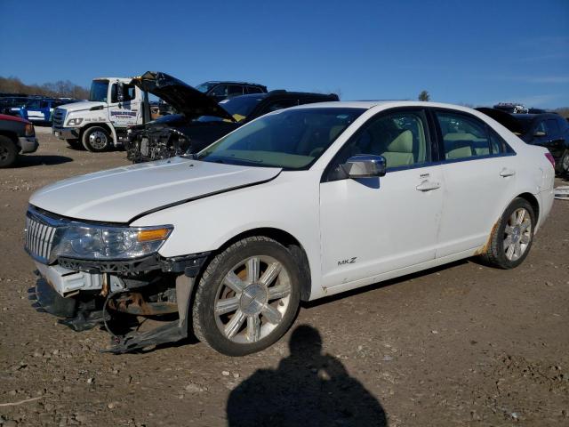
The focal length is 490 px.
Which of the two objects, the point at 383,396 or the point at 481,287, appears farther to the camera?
the point at 481,287

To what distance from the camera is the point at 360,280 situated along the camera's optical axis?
3713 mm

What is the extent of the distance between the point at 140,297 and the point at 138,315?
0.12 meters

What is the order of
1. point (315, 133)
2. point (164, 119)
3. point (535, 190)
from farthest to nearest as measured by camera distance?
point (164, 119), point (535, 190), point (315, 133)

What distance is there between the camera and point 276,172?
340 cm

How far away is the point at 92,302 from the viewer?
10.2ft

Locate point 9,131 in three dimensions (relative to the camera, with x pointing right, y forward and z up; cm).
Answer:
(-691, 1223, 206)

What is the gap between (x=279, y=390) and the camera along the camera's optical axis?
2850mm

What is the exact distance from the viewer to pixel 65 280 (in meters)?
2.88

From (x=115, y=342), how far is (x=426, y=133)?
2.96 metres

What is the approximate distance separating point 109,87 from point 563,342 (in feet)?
51.1

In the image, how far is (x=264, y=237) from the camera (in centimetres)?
320

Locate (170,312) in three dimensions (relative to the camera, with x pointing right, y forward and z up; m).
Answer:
(-0.70, 3.01, -0.61)

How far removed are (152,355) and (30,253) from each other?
1029 mm

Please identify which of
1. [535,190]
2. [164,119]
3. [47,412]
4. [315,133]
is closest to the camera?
[47,412]

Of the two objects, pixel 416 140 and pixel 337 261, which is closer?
pixel 337 261

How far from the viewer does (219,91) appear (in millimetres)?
16828

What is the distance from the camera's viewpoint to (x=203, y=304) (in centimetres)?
296

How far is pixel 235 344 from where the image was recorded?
315cm

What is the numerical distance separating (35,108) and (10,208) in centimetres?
2711

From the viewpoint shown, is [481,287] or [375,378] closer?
[375,378]

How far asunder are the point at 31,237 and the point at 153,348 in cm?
108

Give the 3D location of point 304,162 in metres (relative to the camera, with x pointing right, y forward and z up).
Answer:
(0.15, 3.55, 0.37)
